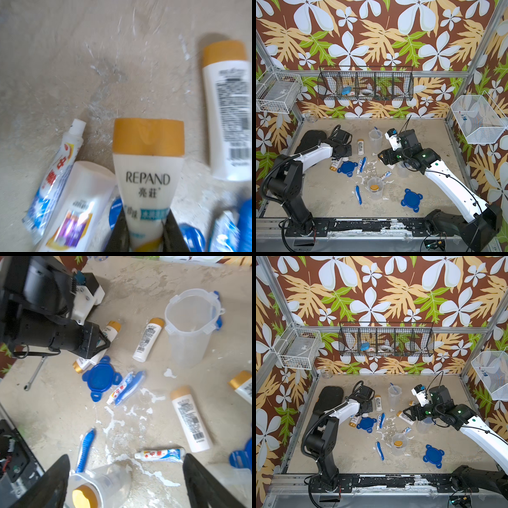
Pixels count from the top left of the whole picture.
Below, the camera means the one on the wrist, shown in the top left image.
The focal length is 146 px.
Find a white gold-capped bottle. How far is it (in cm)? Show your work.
Location: (148, 165)
Endpoints: (118, 187), (176, 189)
Apparent span = sqrt((176 - 118)^2 + (189 - 187)^2) = 58 px
True span: about 2.9 cm
Depth = focal length * true span / apparent span = 146 * 2.9 / 58 = 7.3 cm
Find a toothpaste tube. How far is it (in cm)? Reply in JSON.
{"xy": [55, 179], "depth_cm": 12.2}
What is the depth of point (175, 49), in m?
0.151
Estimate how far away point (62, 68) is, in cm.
14.2
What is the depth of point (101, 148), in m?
0.144
